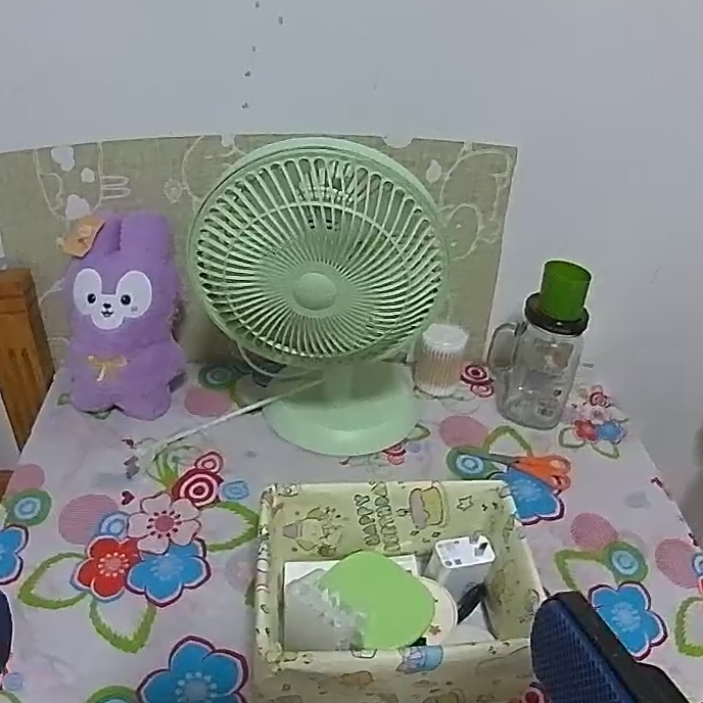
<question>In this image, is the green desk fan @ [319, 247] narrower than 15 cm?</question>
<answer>No.</answer>
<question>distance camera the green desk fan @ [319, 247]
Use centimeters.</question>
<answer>46.6 cm.</answer>
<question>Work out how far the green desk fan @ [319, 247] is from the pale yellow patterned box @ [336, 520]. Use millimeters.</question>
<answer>214 mm.</answer>
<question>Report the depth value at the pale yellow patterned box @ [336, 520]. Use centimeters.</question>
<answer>49.5 cm.</answer>
